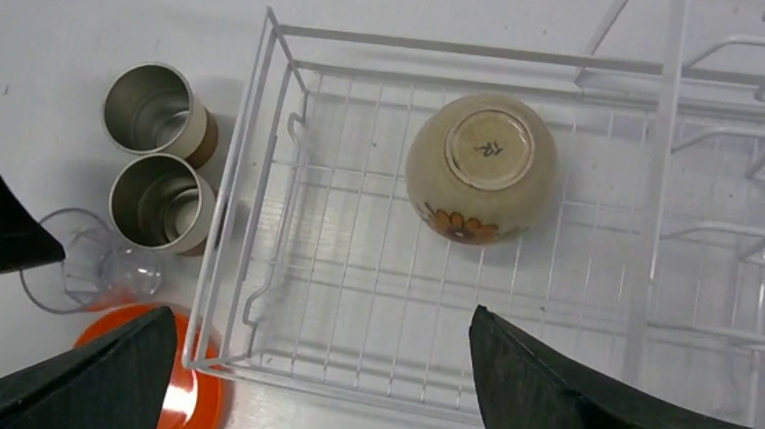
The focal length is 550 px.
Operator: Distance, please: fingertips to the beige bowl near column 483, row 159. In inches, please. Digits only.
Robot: 10.3
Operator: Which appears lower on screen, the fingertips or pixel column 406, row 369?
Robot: pixel column 406, row 369
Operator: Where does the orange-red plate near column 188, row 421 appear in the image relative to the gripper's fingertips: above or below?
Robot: below
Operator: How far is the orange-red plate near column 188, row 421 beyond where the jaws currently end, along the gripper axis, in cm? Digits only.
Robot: 11.1
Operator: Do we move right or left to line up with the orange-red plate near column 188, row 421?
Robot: left
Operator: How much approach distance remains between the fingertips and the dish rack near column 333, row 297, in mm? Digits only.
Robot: 200
